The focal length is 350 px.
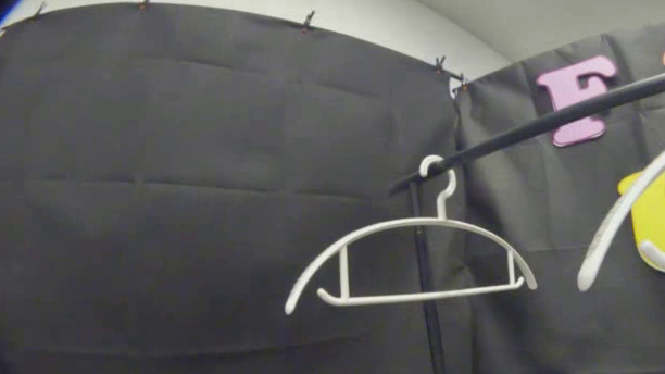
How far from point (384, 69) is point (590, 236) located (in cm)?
104.3

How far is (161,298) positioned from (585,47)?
5.183 ft

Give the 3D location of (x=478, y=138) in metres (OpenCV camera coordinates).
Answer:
(0.542, -0.223, 1.231)

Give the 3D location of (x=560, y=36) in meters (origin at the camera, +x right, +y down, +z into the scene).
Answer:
(1.987, -1.781, 2.546)

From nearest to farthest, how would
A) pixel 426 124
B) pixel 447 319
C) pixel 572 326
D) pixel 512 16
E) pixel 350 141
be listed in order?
pixel 572 326
pixel 447 319
pixel 350 141
pixel 426 124
pixel 512 16

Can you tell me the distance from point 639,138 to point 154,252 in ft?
4.18

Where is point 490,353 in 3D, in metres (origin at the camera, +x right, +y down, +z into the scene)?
(0.420, 0.530, 0.788)

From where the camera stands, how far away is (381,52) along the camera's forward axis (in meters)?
1.39

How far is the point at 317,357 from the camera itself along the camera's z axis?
0.72 meters

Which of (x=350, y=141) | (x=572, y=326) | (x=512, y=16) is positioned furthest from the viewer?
(x=512, y=16)

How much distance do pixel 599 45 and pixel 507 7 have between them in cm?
214.2

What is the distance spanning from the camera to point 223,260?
2.432ft

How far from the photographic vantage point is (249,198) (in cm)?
83.9

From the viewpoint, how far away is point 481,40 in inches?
122.49

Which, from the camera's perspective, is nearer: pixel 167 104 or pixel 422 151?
pixel 167 104

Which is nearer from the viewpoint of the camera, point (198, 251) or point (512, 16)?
point (198, 251)

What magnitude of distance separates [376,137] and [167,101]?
0.67 metres

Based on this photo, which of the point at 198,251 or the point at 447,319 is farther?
the point at 447,319

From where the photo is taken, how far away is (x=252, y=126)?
94.6 centimetres

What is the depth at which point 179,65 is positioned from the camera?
93.7 centimetres

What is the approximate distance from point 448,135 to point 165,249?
1076 millimetres

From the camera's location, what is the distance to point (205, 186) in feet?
2.63

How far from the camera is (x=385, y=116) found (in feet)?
3.91
